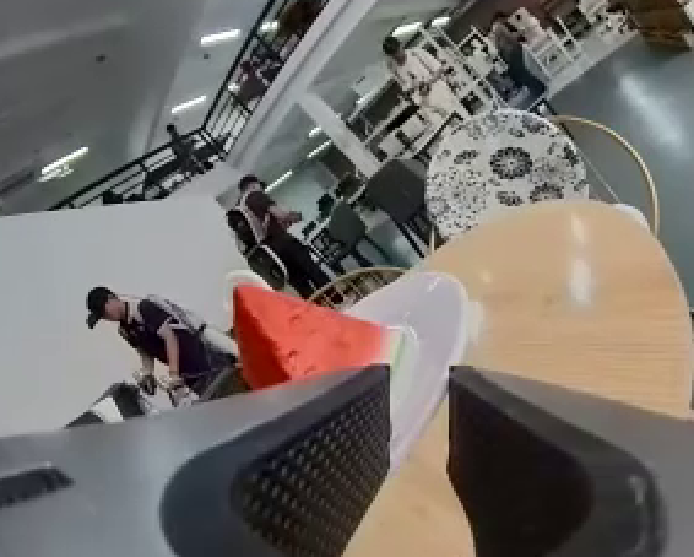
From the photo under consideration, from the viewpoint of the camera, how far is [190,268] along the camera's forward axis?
4200 mm

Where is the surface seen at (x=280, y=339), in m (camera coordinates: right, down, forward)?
(-0.025, 0.023, 0.145)

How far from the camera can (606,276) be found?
0.865ft

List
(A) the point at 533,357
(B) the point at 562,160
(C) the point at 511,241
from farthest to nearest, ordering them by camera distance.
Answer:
(B) the point at 562,160, (C) the point at 511,241, (A) the point at 533,357

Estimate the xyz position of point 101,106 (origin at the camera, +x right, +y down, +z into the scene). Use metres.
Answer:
(-4.364, -2.686, 5.566)

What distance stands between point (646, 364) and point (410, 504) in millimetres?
192

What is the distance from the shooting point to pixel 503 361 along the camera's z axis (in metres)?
0.302

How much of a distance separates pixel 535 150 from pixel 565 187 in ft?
0.357

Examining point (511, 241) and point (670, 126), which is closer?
point (511, 241)

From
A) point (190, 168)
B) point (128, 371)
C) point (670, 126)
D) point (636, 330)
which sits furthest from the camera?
point (190, 168)

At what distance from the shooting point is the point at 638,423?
0.062 m

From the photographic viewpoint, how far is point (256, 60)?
496.4cm

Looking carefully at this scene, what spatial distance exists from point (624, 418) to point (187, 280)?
4.419m

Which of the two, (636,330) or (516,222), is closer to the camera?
(636,330)

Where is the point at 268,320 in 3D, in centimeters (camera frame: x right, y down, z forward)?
(-3.1, 1.7, 15.0)

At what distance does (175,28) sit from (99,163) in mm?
2989

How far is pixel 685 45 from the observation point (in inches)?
60.12

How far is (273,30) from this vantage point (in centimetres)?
456.7

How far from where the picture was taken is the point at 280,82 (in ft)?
15.194

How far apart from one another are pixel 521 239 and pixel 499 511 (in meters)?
0.396

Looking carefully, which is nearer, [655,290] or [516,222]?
[655,290]

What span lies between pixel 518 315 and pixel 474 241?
225 mm

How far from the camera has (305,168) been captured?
20.336ft
